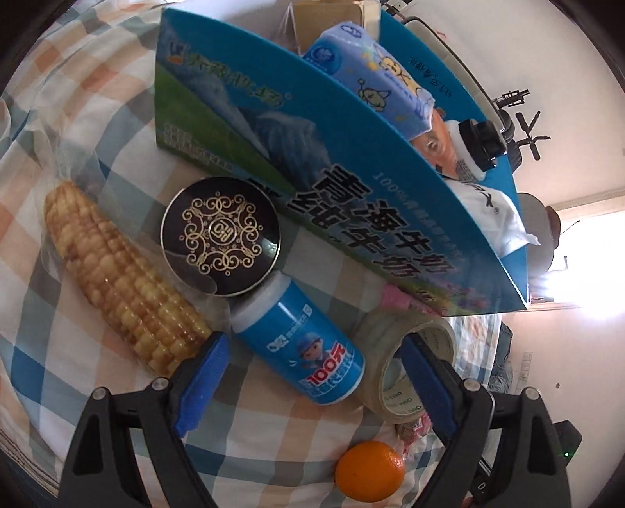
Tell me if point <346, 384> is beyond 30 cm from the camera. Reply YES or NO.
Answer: NO
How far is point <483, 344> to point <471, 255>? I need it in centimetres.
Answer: About 30.5 cm, straight-line.
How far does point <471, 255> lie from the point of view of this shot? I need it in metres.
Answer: About 0.120 m.
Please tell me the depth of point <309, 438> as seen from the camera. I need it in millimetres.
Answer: Depth: 148 mm.
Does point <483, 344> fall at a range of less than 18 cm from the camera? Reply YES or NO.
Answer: NO
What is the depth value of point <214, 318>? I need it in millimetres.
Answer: 122 mm from the camera.
